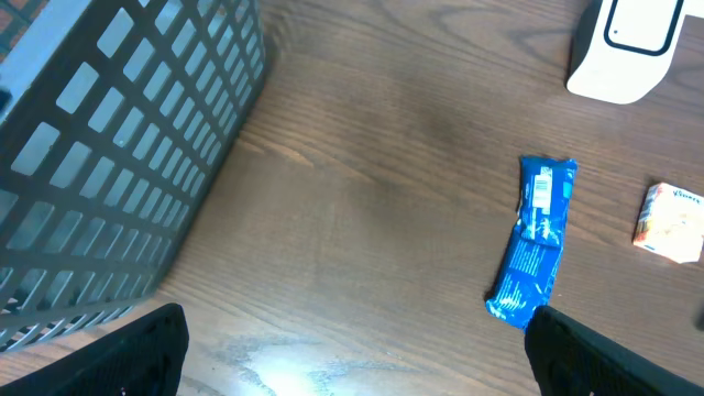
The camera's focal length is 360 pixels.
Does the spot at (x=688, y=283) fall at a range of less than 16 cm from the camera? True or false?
False.
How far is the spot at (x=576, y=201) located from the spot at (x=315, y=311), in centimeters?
32.4 cm.
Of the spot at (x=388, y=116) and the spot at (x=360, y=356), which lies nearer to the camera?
The spot at (x=360, y=356).
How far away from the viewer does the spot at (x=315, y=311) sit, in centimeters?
37.9 cm.
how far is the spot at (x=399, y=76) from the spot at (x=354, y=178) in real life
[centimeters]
14.9 cm.
